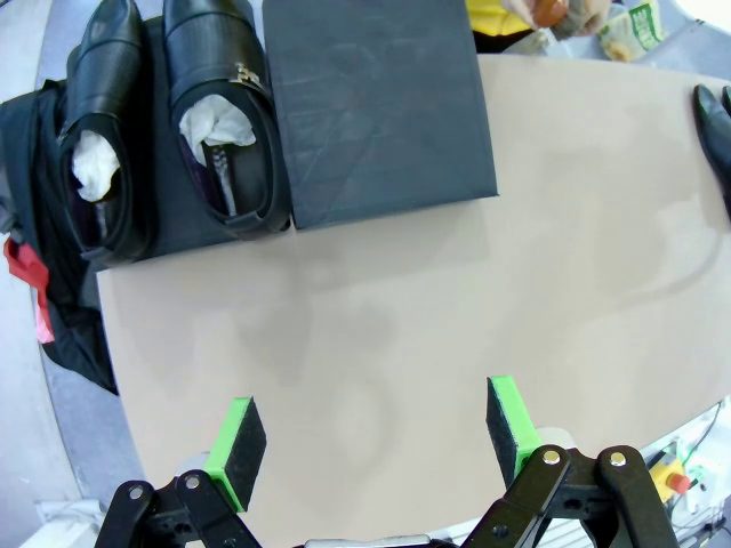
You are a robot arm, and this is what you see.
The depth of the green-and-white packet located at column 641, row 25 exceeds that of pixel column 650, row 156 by 0.752 metres.
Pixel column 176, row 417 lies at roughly 0.435 metres from the camera.
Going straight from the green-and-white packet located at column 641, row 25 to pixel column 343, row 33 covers 1.740 metres.
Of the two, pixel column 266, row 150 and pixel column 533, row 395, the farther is pixel column 533, row 395.
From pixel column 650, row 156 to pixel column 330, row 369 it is 0.560 metres.
